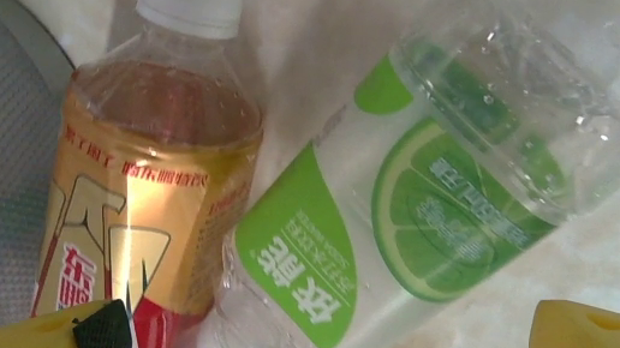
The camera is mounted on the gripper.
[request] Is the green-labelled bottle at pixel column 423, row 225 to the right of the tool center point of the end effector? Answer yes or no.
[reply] yes
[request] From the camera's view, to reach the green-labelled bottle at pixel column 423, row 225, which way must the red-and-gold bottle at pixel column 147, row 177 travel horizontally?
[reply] right
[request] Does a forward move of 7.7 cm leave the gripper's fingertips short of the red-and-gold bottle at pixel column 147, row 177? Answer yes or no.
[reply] no
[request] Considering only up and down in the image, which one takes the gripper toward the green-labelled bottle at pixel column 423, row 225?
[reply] up
